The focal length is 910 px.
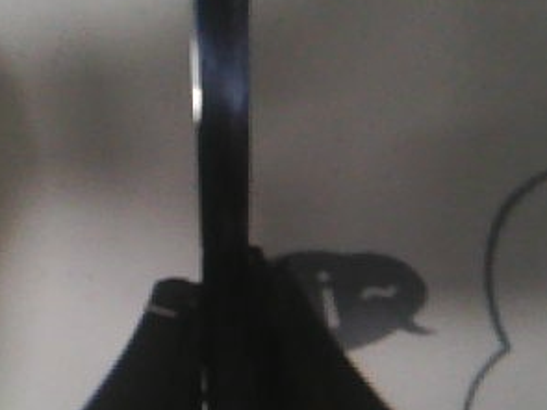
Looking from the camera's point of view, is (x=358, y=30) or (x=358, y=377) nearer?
(x=358, y=377)

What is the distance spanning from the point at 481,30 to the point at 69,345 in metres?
0.086

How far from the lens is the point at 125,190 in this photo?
0.488ft

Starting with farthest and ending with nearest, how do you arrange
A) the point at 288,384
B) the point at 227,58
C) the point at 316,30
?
the point at 316,30, the point at 227,58, the point at 288,384

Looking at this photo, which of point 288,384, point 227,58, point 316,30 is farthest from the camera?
point 316,30

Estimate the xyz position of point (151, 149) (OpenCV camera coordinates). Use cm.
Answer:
(-2.0, -0.9, 14.6)

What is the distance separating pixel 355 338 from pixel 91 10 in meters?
0.070

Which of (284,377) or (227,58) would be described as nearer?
(284,377)

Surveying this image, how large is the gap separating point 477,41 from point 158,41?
4.9 centimetres

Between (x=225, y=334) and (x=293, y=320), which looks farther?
(x=225, y=334)

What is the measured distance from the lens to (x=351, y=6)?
0.139 meters

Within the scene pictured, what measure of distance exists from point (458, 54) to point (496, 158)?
18mm

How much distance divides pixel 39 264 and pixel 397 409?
0.066 m

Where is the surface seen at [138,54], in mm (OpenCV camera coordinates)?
(-21, -24, 141)

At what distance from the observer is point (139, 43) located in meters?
0.140

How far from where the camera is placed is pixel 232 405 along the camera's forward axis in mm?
126

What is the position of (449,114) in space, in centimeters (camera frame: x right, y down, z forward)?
(2.8, -1.4, 14.5)

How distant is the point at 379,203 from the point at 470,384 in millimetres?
36

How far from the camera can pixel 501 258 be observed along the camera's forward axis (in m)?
0.153

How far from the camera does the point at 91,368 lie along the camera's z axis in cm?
16.0

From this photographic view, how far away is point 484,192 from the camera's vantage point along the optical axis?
0.149m

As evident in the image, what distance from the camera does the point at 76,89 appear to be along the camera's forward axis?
143 millimetres

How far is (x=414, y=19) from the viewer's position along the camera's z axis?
0.459 feet
